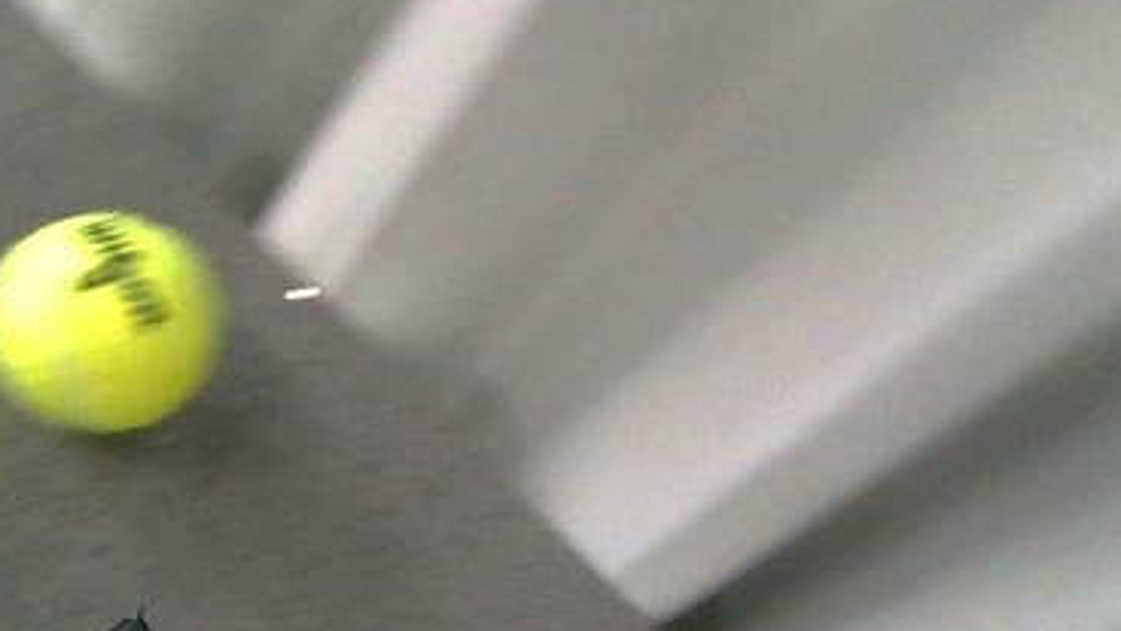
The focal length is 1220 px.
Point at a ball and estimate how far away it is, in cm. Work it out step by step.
Position in the image: (102, 315)
Endpoints: (66, 425), (136, 217)
Size in the image = √((136 - 66)² + (425 - 217)²) = 219 px
Physical size ≈ 6.9 cm
Distance = focal length × physical size / size in the image = 1220 × 6.9 / 219 = 38.4 cm
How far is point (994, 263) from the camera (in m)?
0.351
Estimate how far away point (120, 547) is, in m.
0.393
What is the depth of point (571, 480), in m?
0.506
